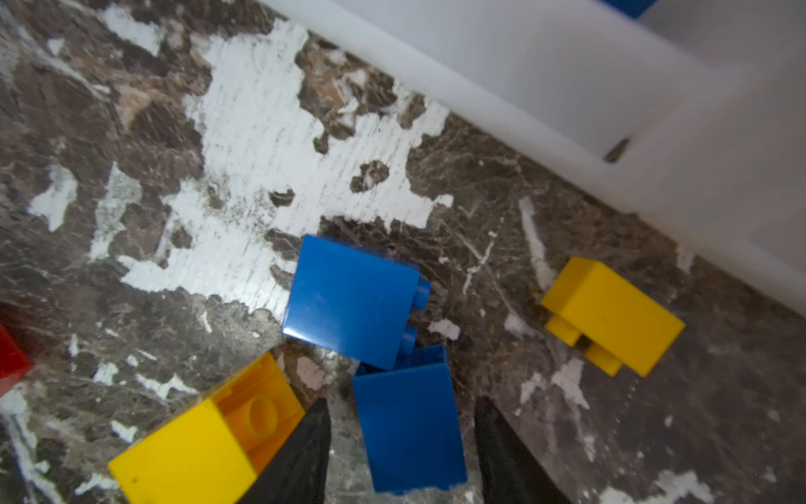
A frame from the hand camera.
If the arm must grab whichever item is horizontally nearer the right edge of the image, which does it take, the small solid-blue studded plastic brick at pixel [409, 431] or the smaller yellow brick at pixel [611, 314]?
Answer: The smaller yellow brick.
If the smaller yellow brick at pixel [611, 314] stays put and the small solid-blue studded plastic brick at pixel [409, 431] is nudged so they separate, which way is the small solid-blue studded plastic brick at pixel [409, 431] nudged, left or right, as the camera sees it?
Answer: Left.
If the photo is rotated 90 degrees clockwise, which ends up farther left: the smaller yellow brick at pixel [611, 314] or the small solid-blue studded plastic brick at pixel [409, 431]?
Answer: The small solid-blue studded plastic brick.
